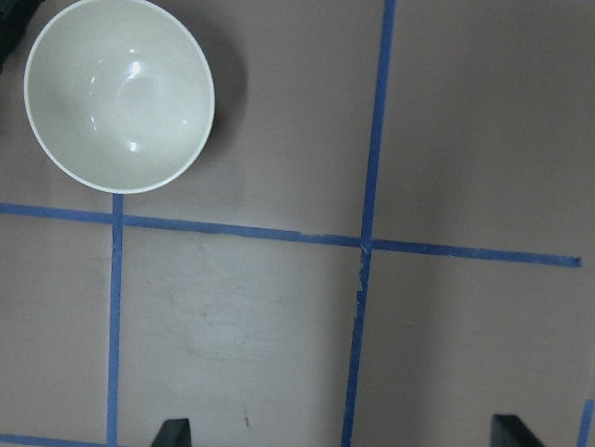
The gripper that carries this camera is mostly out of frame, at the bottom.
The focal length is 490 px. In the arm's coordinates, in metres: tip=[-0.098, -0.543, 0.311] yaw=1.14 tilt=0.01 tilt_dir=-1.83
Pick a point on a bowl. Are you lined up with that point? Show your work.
Bowl: pixel (120, 96)
Spot straight below the gripper: (317, 273)
Gap right in the image ≈ -0.179 m
Gap up in the image ≈ 0.171 m
Image right, in the arm's axes = (cos(yaw), sin(yaw)) = (cos(1.14), sin(1.14)) = (0.418, 0.909)
Image up, in the arm's axes = (-sin(yaw), cos(yaw)) = (-0.909, 0.418)
Move = gap right · image right + gap up · image up = -0.179 · (0.418, 0.909) + 0.171 · (-0.909, 0.418) = (-0.230, -0.091) m
New position = tip + move = (-0.098, -0.543) + (-0.230, -0.091) = (-0.328, -0.634) m
Distance to move = √((-0.230)² + (-0.091)²) = 0.247 m
Lined up (within 0.02 m)? 0.247 ≥ 0.02, so no
